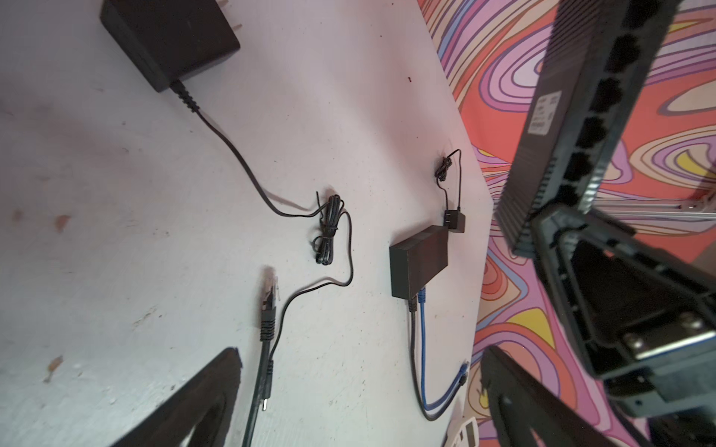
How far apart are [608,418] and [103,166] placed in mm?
899

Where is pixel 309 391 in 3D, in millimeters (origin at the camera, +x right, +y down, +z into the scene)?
(-49, 155, 241)

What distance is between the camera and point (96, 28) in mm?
122

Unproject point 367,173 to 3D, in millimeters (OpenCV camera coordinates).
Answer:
(8, -50, 293)

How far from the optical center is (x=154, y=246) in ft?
0.472

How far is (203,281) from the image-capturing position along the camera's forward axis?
0.540 feet

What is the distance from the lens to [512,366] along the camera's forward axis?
0.259 feet

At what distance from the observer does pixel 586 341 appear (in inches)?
4.97

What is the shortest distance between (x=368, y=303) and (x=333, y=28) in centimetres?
27.9

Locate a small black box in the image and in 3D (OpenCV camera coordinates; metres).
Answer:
(419, 263), at (0.081, 0.058, 0.348)

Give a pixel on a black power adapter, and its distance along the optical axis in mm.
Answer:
(166,38), 123 mm

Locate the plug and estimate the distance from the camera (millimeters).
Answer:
[270, 288], 200 millimeters

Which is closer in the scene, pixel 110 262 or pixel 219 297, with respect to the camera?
pixel 110 262

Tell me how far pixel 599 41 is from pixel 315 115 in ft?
0.621

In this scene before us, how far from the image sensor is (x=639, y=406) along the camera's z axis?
4.89 inches

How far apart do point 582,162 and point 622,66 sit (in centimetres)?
3.9

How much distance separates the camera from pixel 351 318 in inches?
11.17

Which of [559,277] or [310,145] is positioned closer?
[559,277]

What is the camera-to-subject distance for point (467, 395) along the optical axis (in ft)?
2.310

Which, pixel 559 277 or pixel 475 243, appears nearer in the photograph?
pixel 559 277
